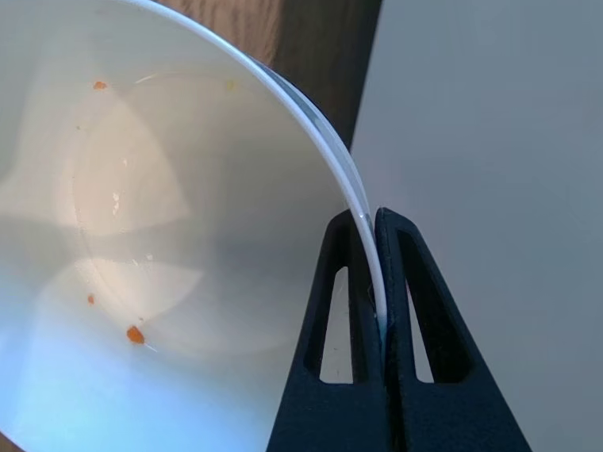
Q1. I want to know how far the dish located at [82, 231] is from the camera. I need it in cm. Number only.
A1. 18.7

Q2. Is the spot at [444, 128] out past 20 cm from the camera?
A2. yes

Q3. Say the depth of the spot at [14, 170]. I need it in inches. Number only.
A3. 6.4

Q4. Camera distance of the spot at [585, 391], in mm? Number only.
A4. 247

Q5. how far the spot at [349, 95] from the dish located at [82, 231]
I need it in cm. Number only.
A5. 42.2

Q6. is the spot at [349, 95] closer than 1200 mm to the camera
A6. yes

